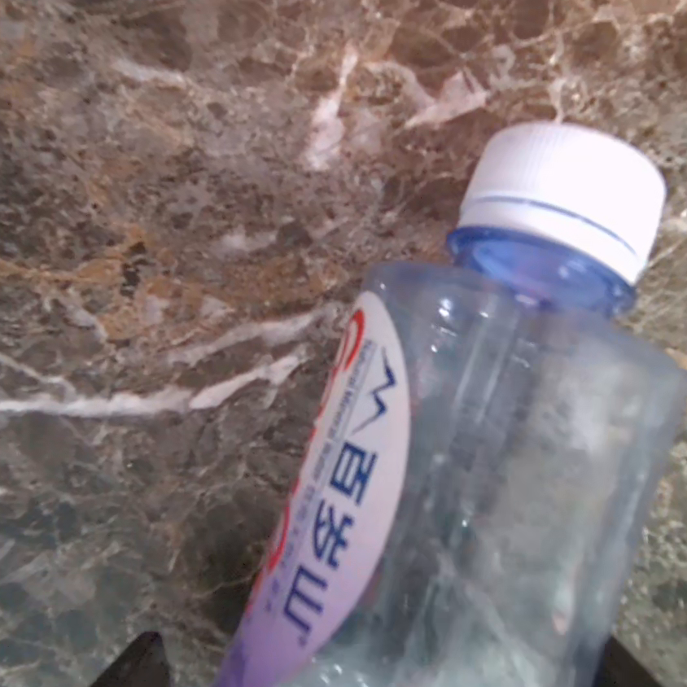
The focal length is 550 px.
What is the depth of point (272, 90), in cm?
12.5
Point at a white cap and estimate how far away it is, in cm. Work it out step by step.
Pixel: (571, 185)
Edge pixels: (479, 161), (658, 223)
Span in the image = √((658 − 479)² + (223 − 161)²) = 189 px
Physical span ≈ 3.0 cm
Depth = focal length × physical span / span in the image = 550 × 3.0 / 189 = 8.7 cm
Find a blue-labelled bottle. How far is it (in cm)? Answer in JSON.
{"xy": [402, 684], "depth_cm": 7.5}
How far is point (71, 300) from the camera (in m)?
0.120
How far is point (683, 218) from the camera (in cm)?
12.8
